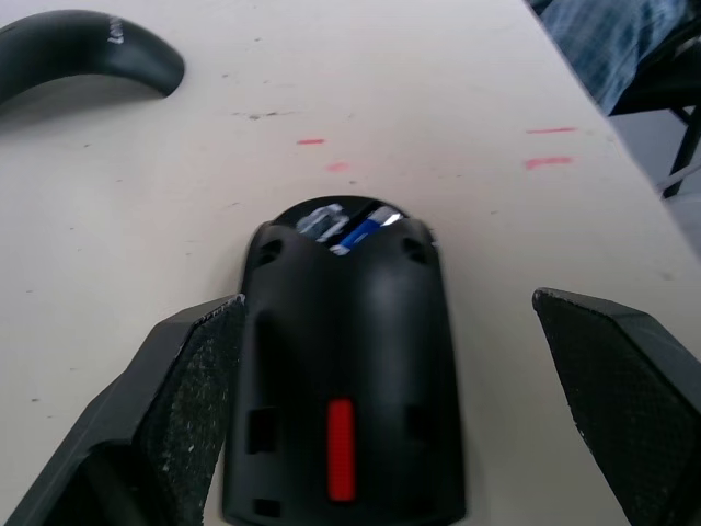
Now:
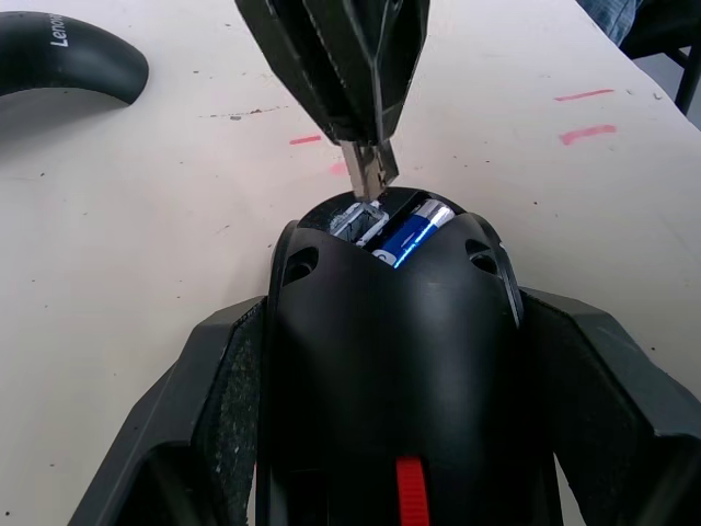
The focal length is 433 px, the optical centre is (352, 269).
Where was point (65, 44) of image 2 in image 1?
[120, 41]
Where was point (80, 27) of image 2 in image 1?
[132, 29]
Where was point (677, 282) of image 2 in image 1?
[596, 285]
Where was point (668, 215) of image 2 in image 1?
[600, 234]
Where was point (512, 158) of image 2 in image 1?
[480, 175]
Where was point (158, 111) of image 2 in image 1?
[189, 104]
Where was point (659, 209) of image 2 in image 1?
[594, 229]
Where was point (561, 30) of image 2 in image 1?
[542, 74]
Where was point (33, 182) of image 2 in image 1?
[78, 151]
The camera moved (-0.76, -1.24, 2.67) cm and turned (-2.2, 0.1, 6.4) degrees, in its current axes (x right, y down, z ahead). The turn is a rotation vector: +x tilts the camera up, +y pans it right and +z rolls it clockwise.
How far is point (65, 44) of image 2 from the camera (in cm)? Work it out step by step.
In image 1: (120, 41)
Lens distortion: too large to triangulate
Estimated depth ≈ 16.6 cm
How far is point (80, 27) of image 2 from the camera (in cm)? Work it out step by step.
In image 1: (132, 29)
Lens distortion: too large to triangulate
Estimated depth ≈ 17.2 cm
